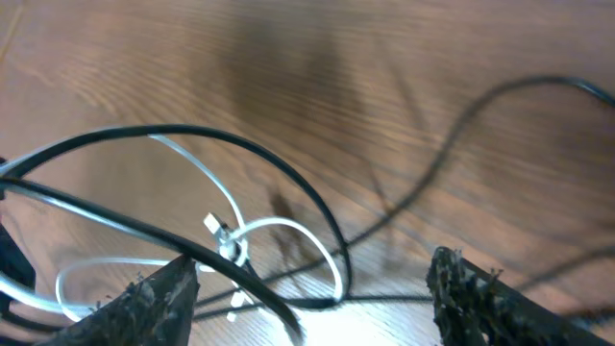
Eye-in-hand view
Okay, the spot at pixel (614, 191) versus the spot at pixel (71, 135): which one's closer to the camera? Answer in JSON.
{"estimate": "spot at pixel (614, 191)"}
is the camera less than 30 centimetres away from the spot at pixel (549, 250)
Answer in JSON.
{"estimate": true}
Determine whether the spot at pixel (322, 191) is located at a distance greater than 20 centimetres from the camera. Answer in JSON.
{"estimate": true}
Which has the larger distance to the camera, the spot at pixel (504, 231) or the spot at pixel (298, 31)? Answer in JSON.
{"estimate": "spot at pixel (298, 31)"}
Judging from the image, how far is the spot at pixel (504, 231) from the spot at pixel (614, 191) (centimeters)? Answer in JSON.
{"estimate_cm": 6.0}
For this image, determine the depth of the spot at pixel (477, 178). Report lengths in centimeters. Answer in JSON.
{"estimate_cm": 21.1}
